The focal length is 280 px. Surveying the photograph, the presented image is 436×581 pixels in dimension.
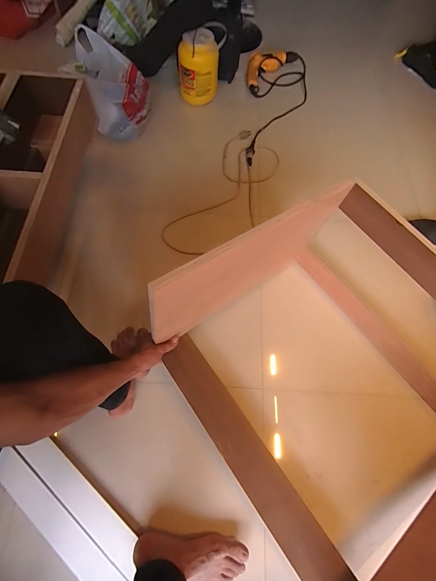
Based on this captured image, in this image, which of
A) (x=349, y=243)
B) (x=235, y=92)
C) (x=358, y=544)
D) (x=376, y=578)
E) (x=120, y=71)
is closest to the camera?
(x=376, y=578)

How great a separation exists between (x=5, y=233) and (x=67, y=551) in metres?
0.82

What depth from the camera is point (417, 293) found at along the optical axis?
854 millimetres

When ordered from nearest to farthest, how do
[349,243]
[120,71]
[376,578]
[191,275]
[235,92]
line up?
[191,275] < [376,578] < [349,243] < [120,71] < [235,92]

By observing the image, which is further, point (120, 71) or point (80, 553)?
point (120, 71)

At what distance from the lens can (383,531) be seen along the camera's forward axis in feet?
2.20

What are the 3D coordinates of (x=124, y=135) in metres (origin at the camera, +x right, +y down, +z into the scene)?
(-0.361, -0.594, 1.102)

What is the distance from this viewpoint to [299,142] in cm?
118.4

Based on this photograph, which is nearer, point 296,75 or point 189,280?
point 189,280

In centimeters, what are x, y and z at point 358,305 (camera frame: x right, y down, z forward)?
(44.7, 5.1, 91.8)

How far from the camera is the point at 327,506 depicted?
0.69 metres

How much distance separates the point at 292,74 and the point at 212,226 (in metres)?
0.86

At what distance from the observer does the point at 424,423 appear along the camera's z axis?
31.14 inches

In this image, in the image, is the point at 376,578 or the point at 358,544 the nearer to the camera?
the point at 376,578

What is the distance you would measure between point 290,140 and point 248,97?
0.30 meters

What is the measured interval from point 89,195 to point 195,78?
2.051 ft

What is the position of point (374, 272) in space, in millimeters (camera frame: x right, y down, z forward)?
(475, -54, 879)

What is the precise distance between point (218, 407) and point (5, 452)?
1.732ft

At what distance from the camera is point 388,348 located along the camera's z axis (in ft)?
2.94

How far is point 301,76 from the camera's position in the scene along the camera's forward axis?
4.355 ft

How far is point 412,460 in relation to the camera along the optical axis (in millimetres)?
740

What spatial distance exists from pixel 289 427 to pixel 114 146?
1.12 metres

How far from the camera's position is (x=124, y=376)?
1.823 feet
